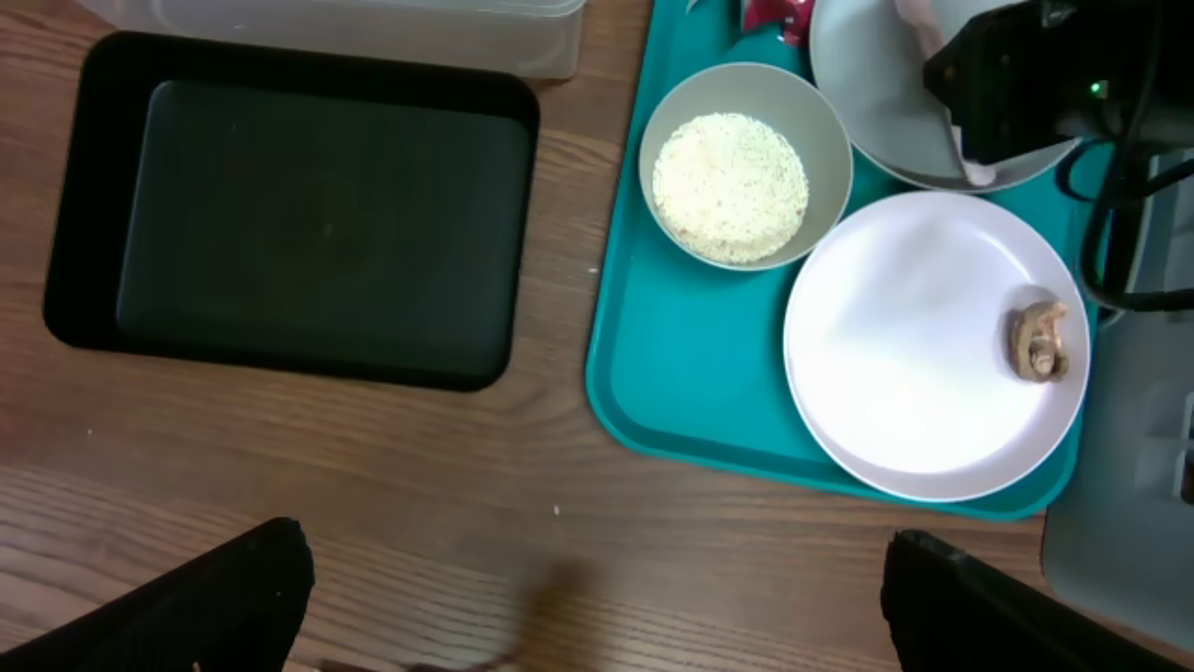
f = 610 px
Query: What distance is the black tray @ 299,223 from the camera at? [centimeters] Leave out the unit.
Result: 38.6
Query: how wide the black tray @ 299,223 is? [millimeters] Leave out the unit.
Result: 267
